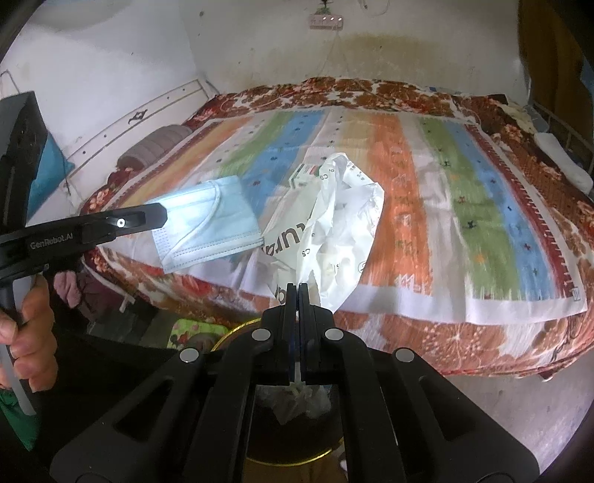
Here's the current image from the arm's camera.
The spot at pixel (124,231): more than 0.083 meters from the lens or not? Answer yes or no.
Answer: yes
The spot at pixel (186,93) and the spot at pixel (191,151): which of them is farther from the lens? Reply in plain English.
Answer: As for the spot at pixel (186,93) and the spot at pixel (191,151), the farther away is the spot at pixel (186,93).
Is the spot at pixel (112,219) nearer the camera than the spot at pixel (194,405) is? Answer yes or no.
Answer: no
